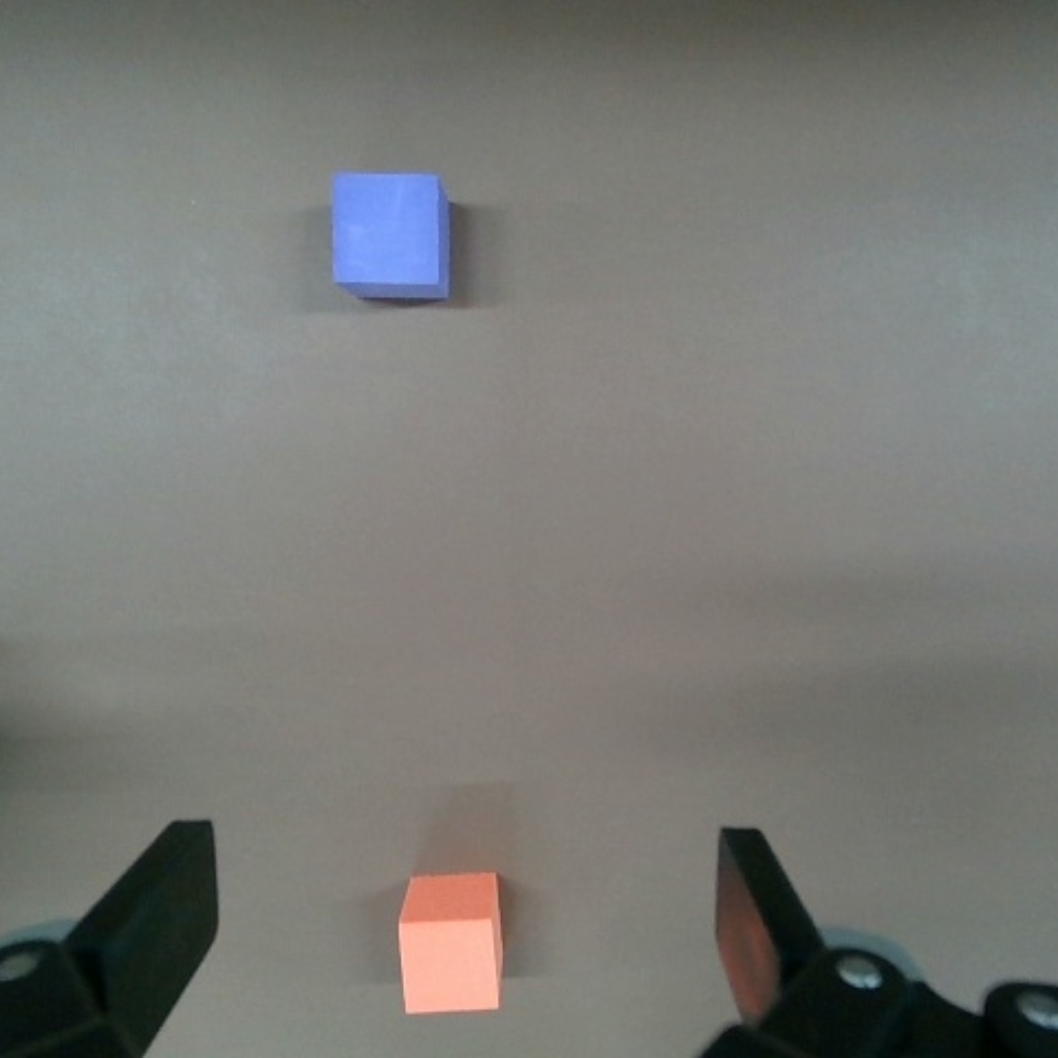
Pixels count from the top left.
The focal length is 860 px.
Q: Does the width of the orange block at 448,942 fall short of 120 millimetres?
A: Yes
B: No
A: A: Yes
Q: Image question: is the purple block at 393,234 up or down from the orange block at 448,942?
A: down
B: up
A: B: up
